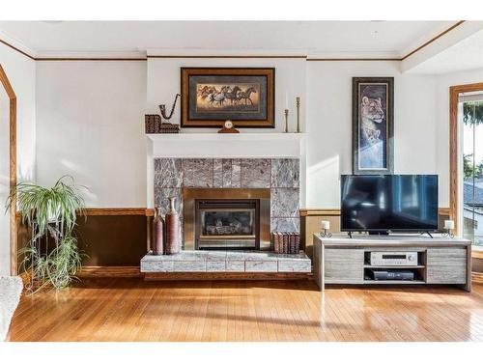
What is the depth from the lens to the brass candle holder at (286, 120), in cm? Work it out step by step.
Edges: (286, 109), (286, 132)
Physical size parallel to the image plane ≈ 27.5 cm
Apparent size = 132 − 109 = 23 px
Focal length ≈ 390 px
Distance from the camera = focal length × physical size / apparent size = 390 × 27.5 / 23 = 466.3 cm
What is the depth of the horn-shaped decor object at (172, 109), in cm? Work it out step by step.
Edges: (159, 109), (180, 95)
Physical size parallel to the image plane ≈ 28.8 cm
Apparent size = √((180 − 159)² + (109 − 95)²) = 25 px
Distance from the camera = focal length × physical size / apparent size = 390 × 28.8 / 25 = 449.3 cm
